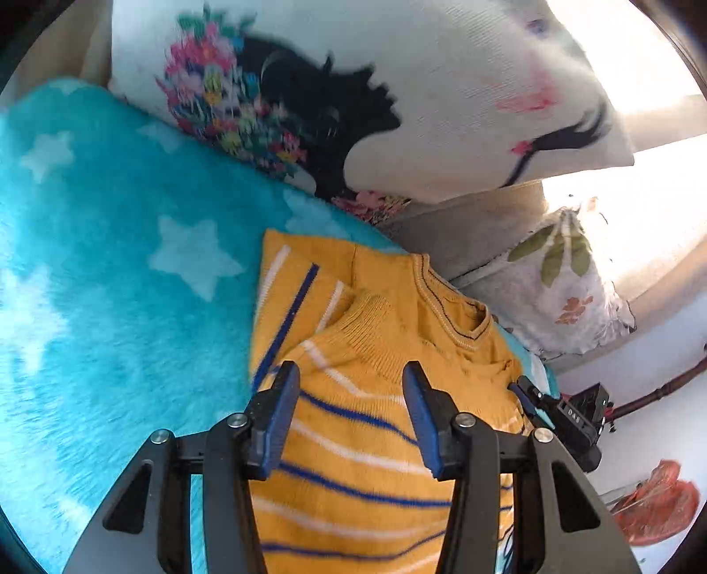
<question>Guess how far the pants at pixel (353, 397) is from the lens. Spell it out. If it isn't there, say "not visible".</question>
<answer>not visible</answer>
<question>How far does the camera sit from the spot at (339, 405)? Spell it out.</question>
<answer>one hundred thirty millimetres</answer>
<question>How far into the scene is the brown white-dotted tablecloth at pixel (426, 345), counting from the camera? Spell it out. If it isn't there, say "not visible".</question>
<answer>not visible</answer>
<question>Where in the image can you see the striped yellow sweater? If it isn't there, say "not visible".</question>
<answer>(354, 442)</answer>
